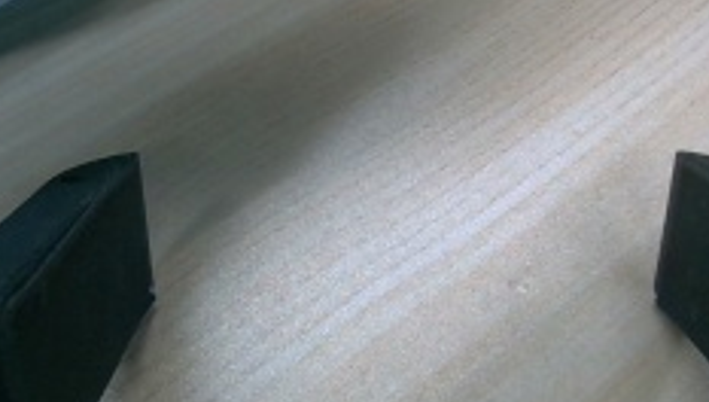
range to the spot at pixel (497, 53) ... 125 millimeters
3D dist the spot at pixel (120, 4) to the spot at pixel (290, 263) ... 65 millimeters
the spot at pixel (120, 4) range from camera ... 129 millimeters
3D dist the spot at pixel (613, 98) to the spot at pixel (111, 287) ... 92 millimeters
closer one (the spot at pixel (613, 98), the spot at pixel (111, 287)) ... The spot at pixel (111, 287)
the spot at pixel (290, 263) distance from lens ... 107 millimeters
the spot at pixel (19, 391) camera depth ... 63 millimeters
